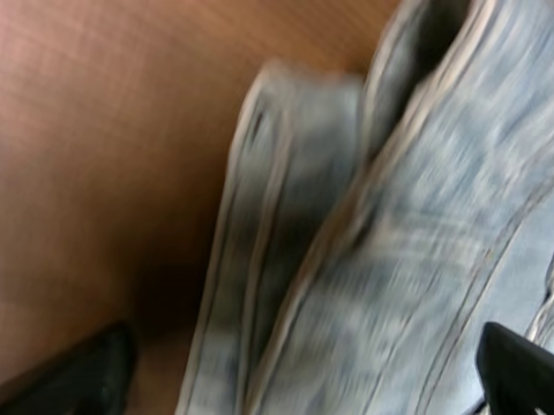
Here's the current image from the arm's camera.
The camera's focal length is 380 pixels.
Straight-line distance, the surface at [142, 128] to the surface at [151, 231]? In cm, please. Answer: About 2.5 centimeters, straight-line.
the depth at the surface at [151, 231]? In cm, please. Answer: I'd say 9.6 centimeters.
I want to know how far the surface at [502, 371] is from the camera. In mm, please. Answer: It's 79 millimeters away.
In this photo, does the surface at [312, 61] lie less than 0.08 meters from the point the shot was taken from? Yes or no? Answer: no
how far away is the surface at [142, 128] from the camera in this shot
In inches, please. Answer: Roughly 3.6 inches from the viewpoint.
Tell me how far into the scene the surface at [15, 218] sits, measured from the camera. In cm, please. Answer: It's roughly 8.5 centimeters from the lens.
